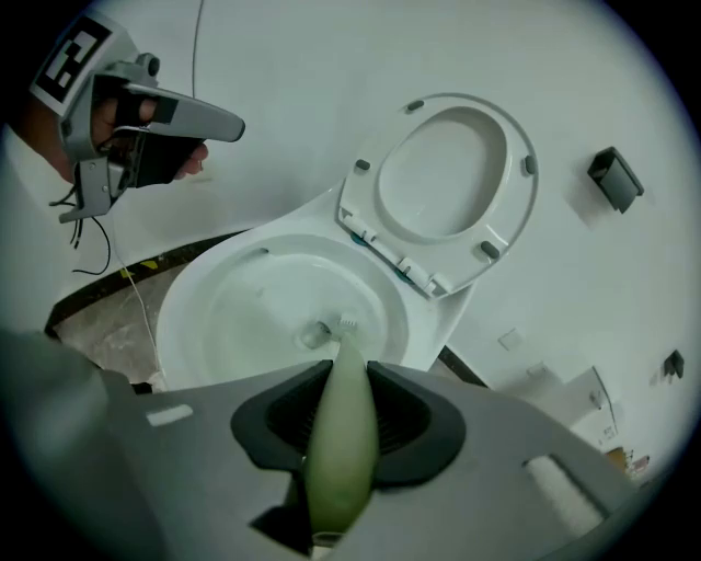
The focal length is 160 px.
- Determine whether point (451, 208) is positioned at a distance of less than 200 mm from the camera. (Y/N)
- N.
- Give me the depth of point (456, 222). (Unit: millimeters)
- 281 mm.
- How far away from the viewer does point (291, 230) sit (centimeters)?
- 32.4 cm.
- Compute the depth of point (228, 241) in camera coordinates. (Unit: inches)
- 9.3 in.
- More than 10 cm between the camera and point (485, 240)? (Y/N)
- Y.
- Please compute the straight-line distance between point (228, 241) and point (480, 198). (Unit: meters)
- 0.457 m.
